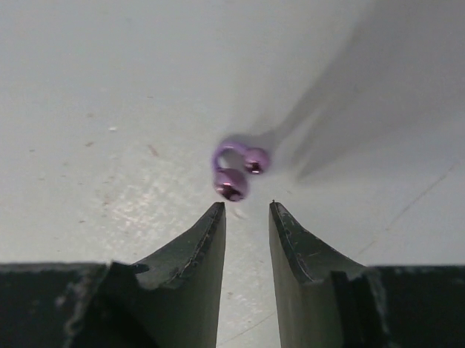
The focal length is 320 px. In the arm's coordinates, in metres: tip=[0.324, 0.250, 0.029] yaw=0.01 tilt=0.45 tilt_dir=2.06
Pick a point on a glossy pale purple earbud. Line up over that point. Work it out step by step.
Glossy pale purple earbud: at (235, 171)
Where the gripper would land: (253, 191)
Offset right in the picture ≈ -0.009 m
Offset up in the picture ≈ 0.011 m
Picture right, in the arm's axes = (cos(yaw), sin(yaw)) = (cos(0.01), sin(0.01)) = (1.000, 0.010)
Picture up, in the arm's axes = (-sin(yaw), cos(yaw)) = (-0.010, 1.000)
Move = offset right × picture right + offset up × picture up = -0.009 × (1.000, 0.010) + 0.011 × (-0.010, 1.000) = (-0.009, 0.011) m
Goal = tip + move = (0.324, 0.250) + (-0.009, 0.011) = (0.315, 0.261) m
Length of the move = √((-0.009)² + 0.011²) = 0.014 m
Lined up already (within 0.02 m)? 0.014 < 0.02, so yes
